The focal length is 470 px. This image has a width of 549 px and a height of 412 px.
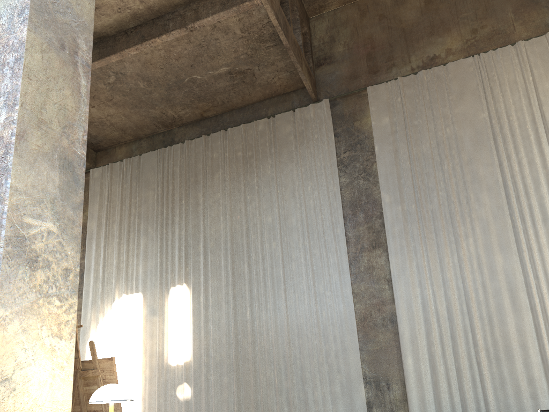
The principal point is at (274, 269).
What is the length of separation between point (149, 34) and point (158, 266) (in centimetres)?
559

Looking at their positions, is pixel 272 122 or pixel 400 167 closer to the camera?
pixel 400 167

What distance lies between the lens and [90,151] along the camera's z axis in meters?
14.7

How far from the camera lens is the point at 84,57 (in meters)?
3.70

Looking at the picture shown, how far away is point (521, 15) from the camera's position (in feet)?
35.8

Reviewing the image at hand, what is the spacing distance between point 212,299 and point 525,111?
8.27 meters

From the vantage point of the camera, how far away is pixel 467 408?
29.8 ft

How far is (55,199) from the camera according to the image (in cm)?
316

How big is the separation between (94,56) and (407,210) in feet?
25.7

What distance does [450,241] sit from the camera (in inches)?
398

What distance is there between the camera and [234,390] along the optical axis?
10958 millimetres

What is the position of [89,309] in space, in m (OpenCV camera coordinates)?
(-5.21, 1.13, 13.25)

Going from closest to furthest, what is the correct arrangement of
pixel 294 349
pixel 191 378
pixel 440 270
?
pixel 440 270 < pixel 294 349 < pixel 191 378

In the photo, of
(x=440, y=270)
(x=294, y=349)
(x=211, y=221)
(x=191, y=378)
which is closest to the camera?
(x=440, y=270)

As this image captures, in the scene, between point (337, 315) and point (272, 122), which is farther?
point (272, 122)

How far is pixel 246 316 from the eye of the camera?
11401 mm

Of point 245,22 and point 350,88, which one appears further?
point 350,88

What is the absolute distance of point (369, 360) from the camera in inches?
402

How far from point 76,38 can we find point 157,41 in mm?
7191

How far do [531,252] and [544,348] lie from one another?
6.26ft

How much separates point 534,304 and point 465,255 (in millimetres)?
1612

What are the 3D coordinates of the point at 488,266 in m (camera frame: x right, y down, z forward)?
(4.39, -0.06, 9.66)

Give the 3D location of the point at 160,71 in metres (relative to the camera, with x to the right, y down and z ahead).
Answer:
(-2.84, -4.92, 11.71)
